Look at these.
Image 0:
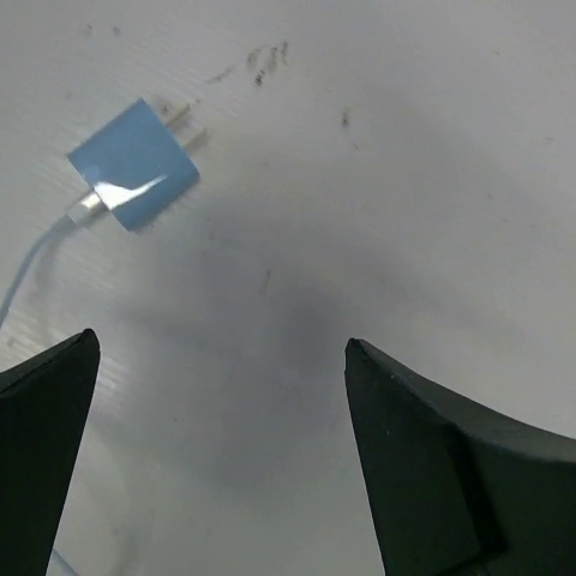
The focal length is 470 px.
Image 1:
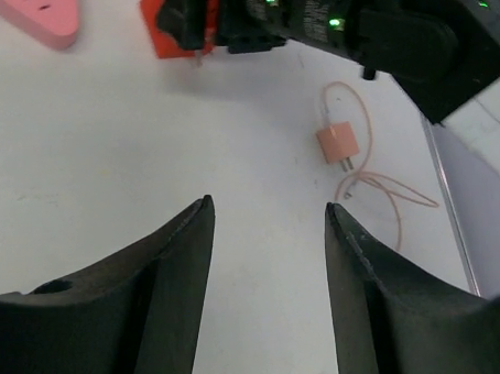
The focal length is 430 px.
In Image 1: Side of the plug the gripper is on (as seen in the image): left
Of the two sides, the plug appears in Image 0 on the left.
